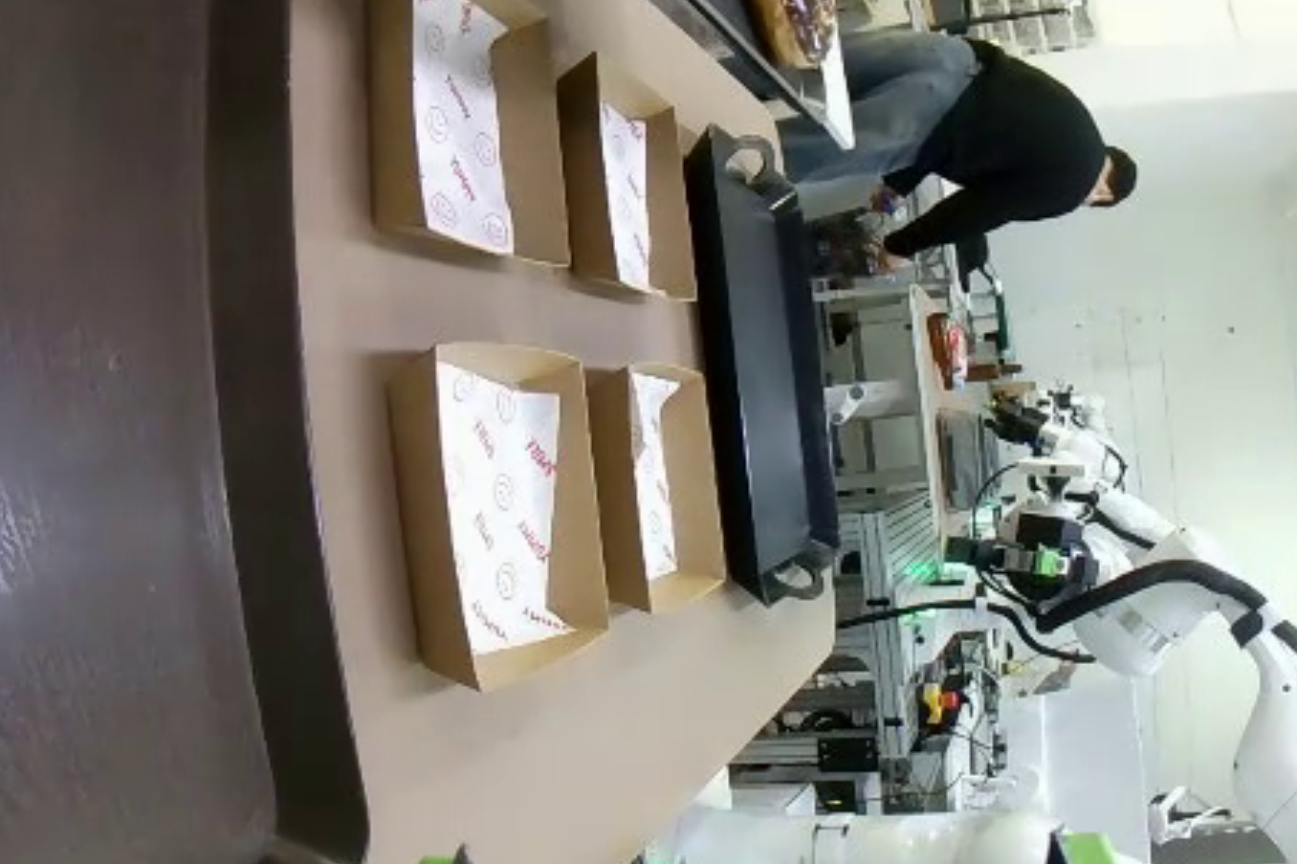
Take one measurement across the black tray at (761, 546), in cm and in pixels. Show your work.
Actual span ≈ 41.7 cm
Opposite edges: (738, 139), (788, 595)
Span in the image = sqrt((788 - 738)^2 + (595 - 139)^2) = 459 px
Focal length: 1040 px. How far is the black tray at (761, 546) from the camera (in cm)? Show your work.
Depth = focal length * actual span / span in the image = 1040 * 41.7 / 459 = 94.5 cm
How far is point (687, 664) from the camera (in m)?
0.70
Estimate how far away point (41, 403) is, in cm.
24.6
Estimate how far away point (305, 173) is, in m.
0.37
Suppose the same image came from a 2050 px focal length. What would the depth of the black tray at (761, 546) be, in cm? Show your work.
Depth = focal length * actual span / span in the image = 2050 * 41.7 / 459 = 186.2 cm
